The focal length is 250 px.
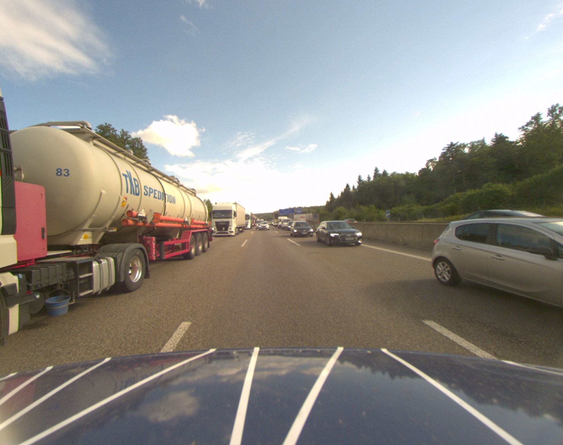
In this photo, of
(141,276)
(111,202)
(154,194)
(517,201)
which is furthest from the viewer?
(517,201)

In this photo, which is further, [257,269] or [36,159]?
[257,269]

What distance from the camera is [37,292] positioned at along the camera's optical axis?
3.13m

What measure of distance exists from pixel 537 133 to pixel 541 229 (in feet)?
295

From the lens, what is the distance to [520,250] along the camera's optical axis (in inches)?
186

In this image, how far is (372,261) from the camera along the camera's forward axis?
32.4ft

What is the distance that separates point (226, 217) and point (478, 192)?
44.3 m

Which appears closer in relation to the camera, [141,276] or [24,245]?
[24,245]

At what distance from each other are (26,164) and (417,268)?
9.93 meters

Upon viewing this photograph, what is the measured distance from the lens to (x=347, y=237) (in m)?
14.1

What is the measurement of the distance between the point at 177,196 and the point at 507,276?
939 centimetres

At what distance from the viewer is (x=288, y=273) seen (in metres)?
7.85

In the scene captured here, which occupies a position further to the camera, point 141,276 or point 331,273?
point 331,273

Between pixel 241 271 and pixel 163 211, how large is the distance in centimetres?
323

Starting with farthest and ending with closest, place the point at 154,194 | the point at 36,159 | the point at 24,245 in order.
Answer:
the point at 154,194, the point at 36,159, the point at 24,245

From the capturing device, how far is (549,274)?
3812 mm

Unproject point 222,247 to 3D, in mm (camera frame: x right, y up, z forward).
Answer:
(-4051, -1673, 16179)

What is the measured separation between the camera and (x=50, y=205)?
392cm

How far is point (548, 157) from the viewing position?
67.4 metres

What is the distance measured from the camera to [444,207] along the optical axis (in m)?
54.4

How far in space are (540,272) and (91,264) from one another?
765 centimetres

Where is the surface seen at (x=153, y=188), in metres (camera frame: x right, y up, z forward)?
(-3.91, 1.04, 7.15)

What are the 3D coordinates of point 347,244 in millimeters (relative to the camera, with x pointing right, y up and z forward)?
(3521, -1237, 14146)
